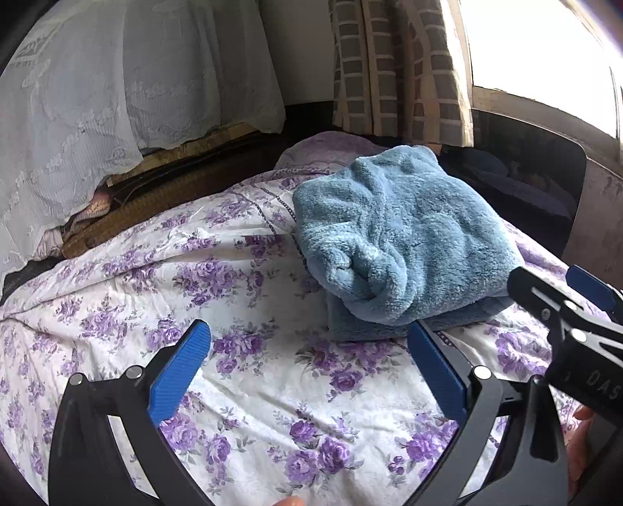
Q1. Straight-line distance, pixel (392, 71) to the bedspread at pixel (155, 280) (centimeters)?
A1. 49.0 cm

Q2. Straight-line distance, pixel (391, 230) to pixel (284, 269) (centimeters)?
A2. 9.5 cm

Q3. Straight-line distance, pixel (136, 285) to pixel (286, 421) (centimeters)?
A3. 21.5 cm

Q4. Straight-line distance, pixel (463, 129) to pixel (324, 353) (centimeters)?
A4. 38.4 cm

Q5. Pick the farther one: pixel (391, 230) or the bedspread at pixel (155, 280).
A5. The bedspread at pixel (155, 280)

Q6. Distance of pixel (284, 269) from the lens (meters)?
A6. 0.202 m

